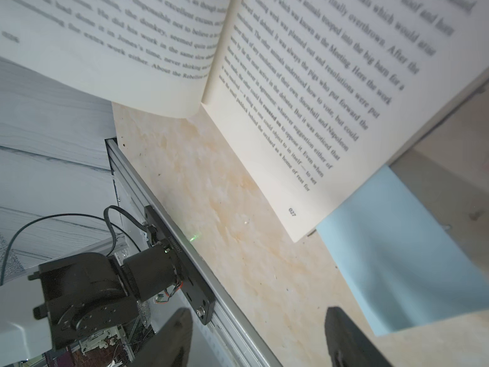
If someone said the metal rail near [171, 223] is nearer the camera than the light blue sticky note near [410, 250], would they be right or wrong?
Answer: Wrong
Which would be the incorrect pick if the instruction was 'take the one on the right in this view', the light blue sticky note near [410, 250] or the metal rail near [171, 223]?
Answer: The metal rail
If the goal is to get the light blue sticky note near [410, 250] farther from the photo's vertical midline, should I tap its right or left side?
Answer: Left
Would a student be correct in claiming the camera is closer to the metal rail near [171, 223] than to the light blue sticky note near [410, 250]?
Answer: No
